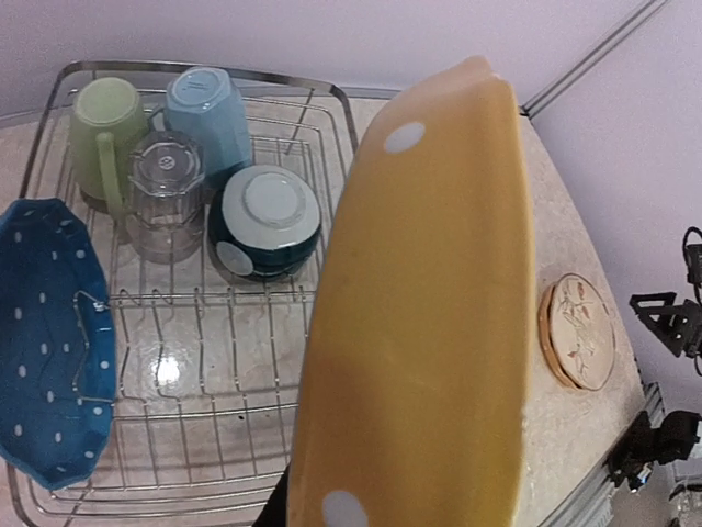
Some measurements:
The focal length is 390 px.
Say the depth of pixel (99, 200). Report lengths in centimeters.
roughly 34.8 cm
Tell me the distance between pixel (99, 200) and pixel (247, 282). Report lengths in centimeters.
roughly 18.7 cm
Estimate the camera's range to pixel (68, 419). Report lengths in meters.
roughly 0.215 m
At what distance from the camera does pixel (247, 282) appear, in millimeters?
roughly 392 mm
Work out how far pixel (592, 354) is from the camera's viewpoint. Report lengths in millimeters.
roughly 566 mm
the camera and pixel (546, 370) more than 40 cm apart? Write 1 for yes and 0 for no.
1
